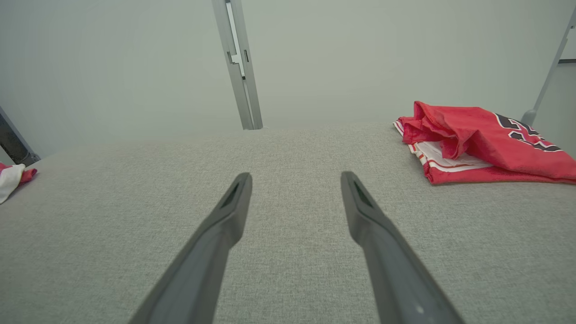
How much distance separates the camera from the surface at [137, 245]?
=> 23.9 cm
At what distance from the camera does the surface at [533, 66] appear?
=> 65.4 cm
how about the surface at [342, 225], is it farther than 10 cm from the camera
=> Yep
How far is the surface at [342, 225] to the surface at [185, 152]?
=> 31.6 cm
